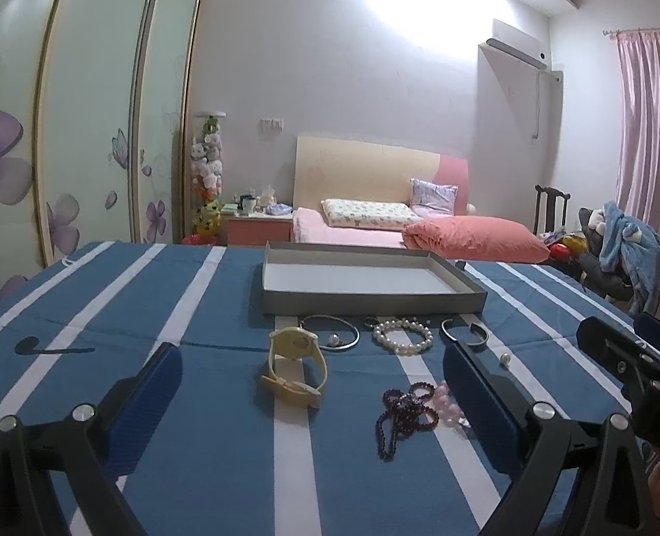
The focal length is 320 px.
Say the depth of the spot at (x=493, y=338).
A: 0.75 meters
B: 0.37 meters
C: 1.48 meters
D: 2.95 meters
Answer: B
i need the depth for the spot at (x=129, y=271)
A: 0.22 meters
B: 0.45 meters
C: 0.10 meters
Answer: B
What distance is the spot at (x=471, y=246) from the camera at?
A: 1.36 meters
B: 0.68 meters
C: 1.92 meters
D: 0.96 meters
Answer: A
